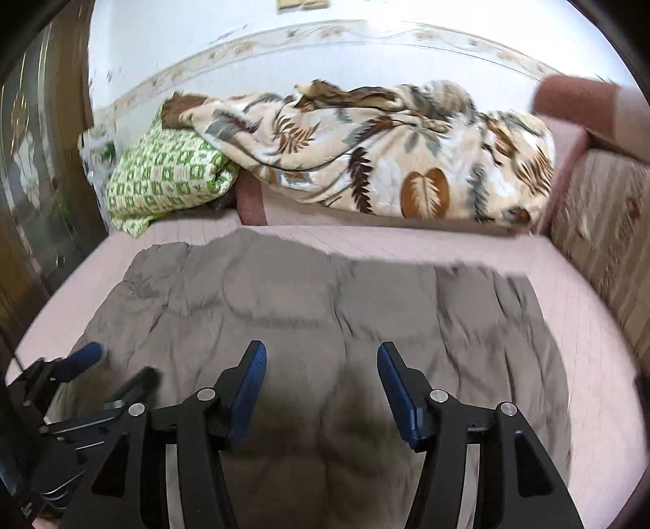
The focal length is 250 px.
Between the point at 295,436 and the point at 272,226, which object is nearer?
the point at 295,436

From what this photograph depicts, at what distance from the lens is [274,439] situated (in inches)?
4.87

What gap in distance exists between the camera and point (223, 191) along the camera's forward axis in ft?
1.690

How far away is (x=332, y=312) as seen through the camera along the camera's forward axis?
0.205 metres

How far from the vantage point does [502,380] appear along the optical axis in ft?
0.446

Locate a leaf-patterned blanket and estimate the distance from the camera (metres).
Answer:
(385, 163), 0.479 metres

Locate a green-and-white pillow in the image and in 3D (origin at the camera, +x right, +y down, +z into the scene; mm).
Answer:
[162,179], at (-389, -247, 486)

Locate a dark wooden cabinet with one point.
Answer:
(40,163)

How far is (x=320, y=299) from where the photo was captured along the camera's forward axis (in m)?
0.215

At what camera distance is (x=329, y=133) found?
1.652 feet

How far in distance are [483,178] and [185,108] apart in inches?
33.10

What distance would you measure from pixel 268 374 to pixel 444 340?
5.13 inches

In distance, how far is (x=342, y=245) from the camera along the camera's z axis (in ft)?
1.609

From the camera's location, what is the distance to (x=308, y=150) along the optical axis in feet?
1.644

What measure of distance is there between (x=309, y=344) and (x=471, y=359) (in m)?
0.122

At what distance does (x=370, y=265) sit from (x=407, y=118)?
48.4 centimetres

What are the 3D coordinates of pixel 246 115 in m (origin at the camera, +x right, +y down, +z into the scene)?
(-0.197, -0.435, 0.535)

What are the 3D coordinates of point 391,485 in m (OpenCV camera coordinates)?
(0.039, 0.115, 0.100)

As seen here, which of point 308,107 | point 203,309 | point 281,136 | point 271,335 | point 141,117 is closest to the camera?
point 271,335

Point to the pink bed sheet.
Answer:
(588, 326)

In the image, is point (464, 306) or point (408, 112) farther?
point (408, 112)
